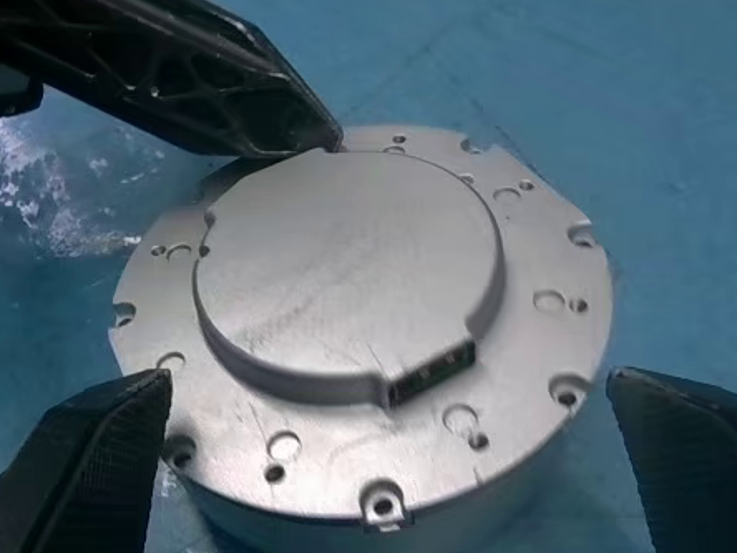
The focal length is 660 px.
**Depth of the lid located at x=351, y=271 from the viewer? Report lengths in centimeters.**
~11.7 cm

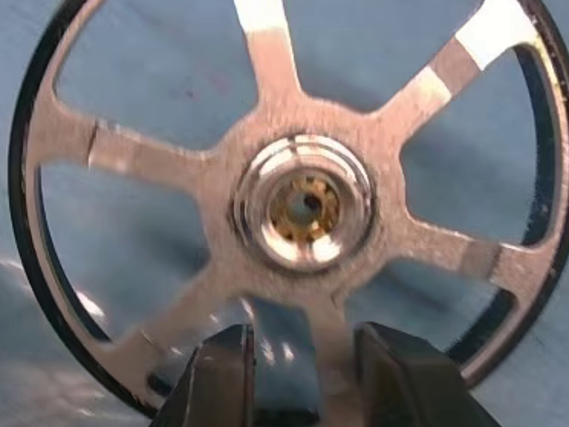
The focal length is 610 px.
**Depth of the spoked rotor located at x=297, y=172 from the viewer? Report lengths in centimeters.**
~8.9 cm

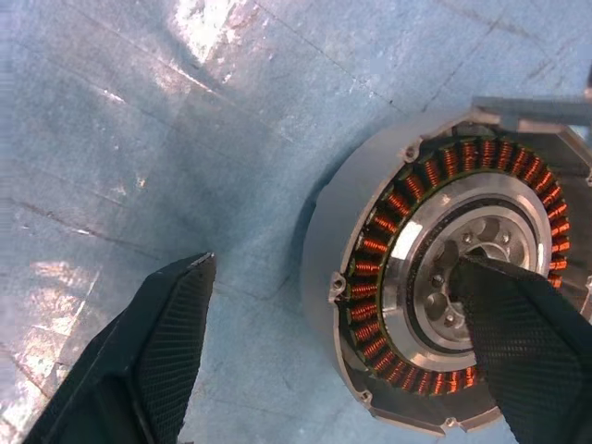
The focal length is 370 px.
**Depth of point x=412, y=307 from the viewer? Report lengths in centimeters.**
~10.2 cm

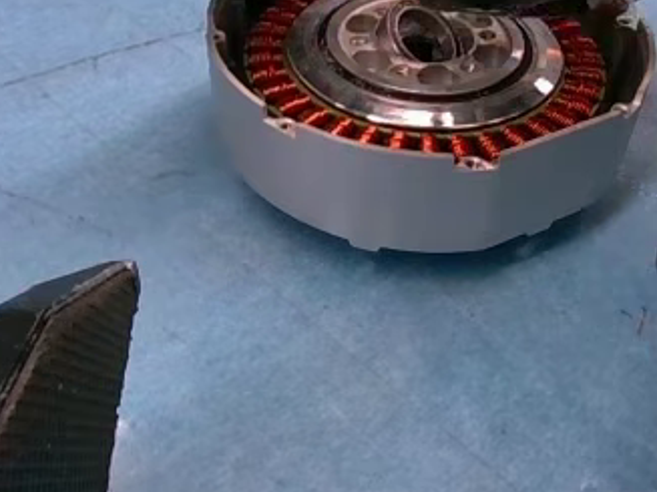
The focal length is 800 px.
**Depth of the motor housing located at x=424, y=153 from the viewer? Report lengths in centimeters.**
~13.1 cm

